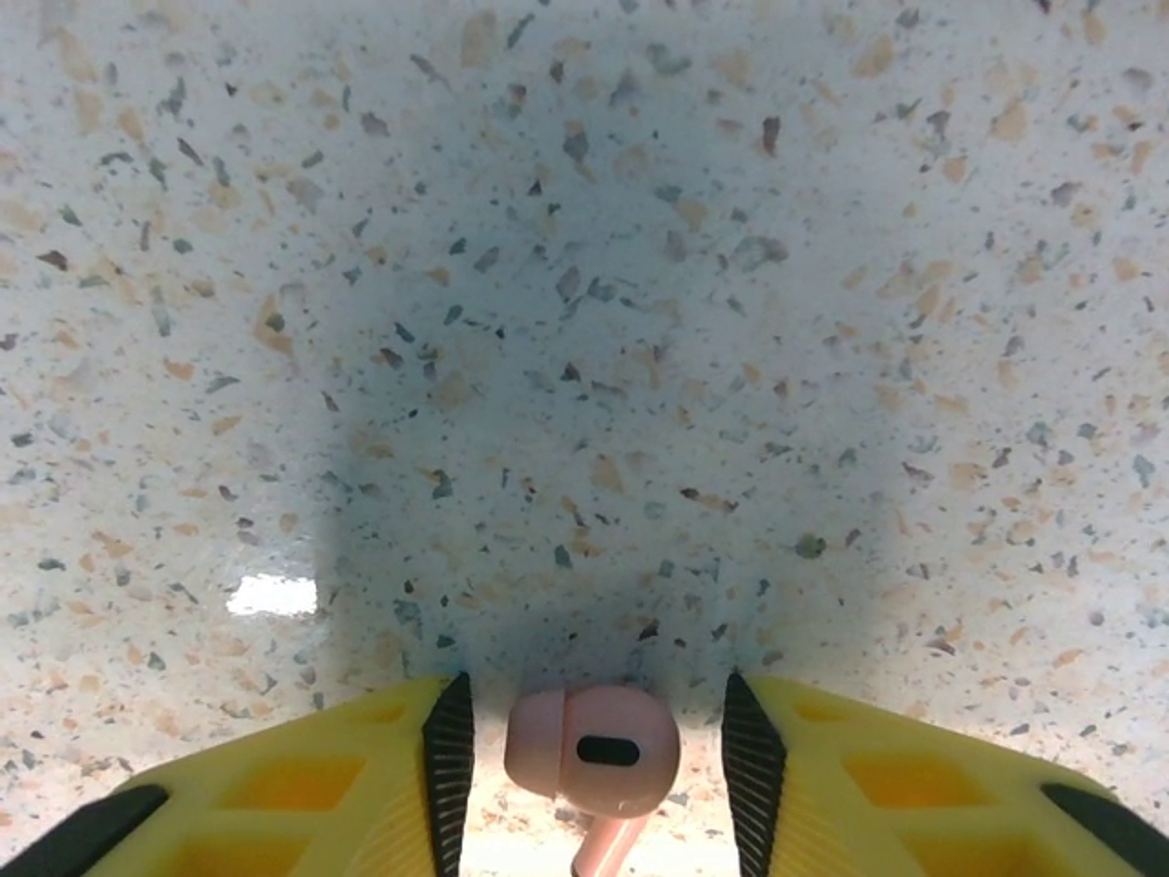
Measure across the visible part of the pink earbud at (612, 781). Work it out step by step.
Real size ~ 1.9 cm
Edges: (514, 781), (673, 781)
Apparent size = 673 - 514 = 159 px
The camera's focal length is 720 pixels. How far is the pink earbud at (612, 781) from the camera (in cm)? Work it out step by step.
Depth = focal length * real size / apparent size = 720 * 1.9 / 159 = 8.6 cm
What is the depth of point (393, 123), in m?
0.07
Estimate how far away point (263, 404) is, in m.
0.08
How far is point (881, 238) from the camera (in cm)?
7.7
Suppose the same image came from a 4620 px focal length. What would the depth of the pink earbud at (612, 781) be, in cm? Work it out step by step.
Depth = focal length * real size / apparent size = 4620 * 1.9 / 159 = 55.2 cm
